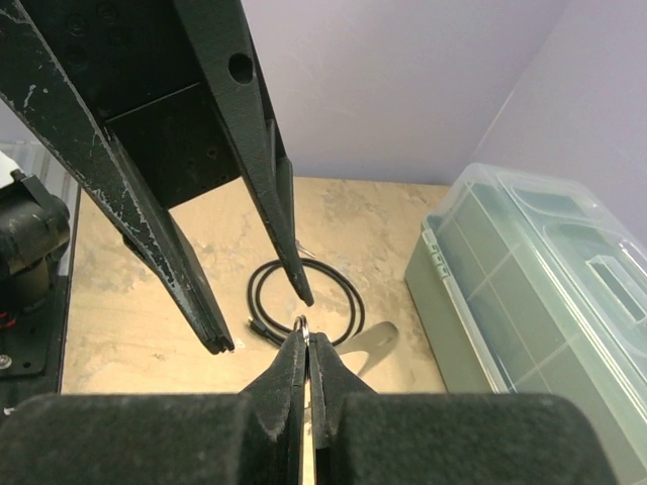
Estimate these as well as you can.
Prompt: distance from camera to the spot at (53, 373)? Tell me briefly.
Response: Maybe 41.9 cm.

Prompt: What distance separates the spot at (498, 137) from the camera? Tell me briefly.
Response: Maybe 88.1 cm.

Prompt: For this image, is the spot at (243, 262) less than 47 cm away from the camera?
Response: No.

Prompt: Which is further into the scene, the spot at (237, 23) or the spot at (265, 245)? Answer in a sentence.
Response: The spot at (265, 245) sits farther back.

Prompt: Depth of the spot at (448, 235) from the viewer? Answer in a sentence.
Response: The spot at (448, 235) sits about 56.3 cm away.

